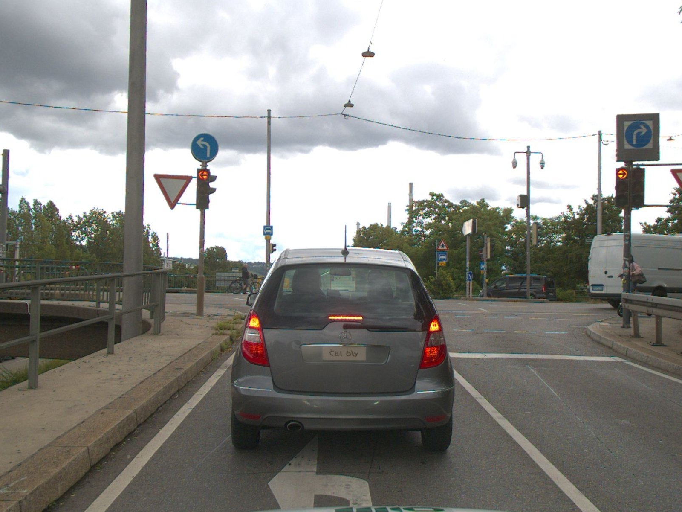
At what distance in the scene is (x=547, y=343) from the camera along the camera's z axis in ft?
42.6

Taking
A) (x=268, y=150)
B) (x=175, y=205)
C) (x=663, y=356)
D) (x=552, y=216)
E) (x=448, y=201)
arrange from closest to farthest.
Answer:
(x=663, y=356) < (x=175, y=205) < (x=268, y=150) < (x=552, y=216) < (x=448, y=201)

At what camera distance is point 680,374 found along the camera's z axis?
9517 millimetres

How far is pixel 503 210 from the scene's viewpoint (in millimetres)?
60741

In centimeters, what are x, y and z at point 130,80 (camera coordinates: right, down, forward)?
(-351, -279, 1152)

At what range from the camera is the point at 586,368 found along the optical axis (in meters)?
10.0

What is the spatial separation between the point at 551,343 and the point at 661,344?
77.7 inches

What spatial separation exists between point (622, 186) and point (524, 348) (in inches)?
212

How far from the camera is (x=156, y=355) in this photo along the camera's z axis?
9078mm

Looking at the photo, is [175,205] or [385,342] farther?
[175,205]

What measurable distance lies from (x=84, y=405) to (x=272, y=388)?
6.66 feet

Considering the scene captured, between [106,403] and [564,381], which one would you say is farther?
[564,381]

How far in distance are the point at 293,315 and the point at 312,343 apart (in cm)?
35

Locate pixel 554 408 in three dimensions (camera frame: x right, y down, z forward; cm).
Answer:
(219, 150, 703)

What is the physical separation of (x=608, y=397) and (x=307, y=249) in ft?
13.9

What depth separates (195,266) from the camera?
126 feet

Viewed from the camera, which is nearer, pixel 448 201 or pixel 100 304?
pixel 100 304

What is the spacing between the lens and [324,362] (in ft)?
16.5

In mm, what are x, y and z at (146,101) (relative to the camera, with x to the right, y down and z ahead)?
(-3299, -2492, 11725)

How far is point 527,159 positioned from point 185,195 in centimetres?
1841

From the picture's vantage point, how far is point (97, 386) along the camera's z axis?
274 inches

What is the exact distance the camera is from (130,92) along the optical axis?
1155 cm

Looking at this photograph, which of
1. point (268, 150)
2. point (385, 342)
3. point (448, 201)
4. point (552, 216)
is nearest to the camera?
point (385, 342)
